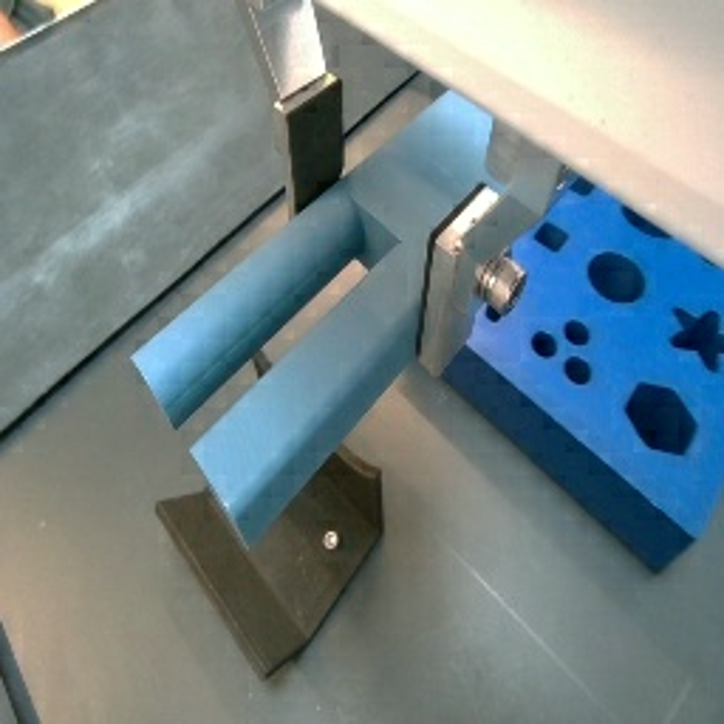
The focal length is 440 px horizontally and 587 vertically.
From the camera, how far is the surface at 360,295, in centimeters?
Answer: approx. 12.4 centimeters
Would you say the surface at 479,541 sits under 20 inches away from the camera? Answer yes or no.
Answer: yes
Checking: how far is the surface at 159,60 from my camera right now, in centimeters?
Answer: approx. 45.0 centimeters
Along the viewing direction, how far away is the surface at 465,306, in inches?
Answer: approx. 4.5 inches
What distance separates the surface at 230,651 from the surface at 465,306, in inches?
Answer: approx. 10.3 inches
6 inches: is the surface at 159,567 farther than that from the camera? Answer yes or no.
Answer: yes
